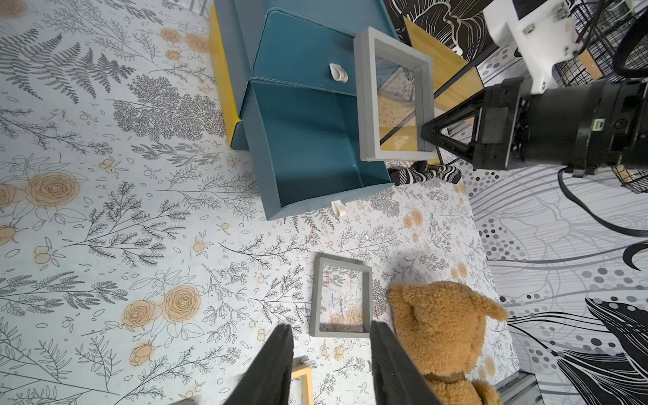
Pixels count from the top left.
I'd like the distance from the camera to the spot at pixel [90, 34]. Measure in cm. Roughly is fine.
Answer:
around 32 centimetres
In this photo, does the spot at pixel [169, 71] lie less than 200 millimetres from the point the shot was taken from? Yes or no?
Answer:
no
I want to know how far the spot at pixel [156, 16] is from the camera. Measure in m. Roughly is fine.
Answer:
around 0.38 metres
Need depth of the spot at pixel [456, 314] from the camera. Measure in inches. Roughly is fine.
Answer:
around 14 inches
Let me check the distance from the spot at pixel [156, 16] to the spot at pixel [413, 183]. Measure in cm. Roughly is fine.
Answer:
around 60 centimetres
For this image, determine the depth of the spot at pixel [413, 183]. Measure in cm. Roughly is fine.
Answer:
around 58 centimetres
